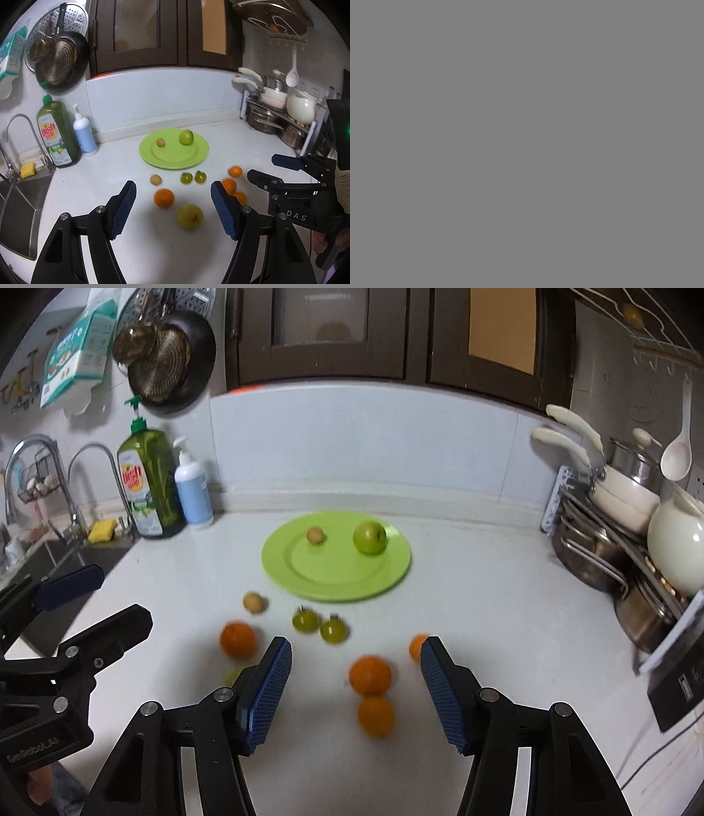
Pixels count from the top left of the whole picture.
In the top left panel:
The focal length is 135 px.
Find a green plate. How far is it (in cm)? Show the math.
Position in the image: (153, 157)
Opposite edges: (138, 149), (209, 149)
Apparent span = 209 - 138 = 71 px
True span: about 22.0 cm
Distance from the camera = focal length * true span / apparent span = 135 * 22.0 / 71 = 41.8 cm
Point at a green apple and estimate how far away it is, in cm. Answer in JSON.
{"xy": [186, 137], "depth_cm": 43.1}
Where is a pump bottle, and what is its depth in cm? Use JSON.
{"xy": [85, 135], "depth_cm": 36.5}
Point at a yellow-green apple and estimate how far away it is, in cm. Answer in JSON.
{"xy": [189, 216], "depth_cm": 20.4}
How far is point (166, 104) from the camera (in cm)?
51.5
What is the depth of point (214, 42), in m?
0.490
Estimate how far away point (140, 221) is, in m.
0.236
